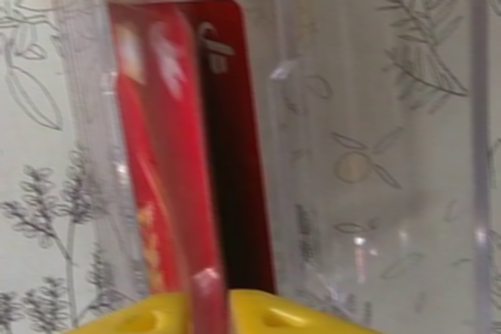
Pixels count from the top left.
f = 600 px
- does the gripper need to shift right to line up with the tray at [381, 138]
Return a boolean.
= True
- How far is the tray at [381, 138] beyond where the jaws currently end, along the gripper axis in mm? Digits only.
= 77
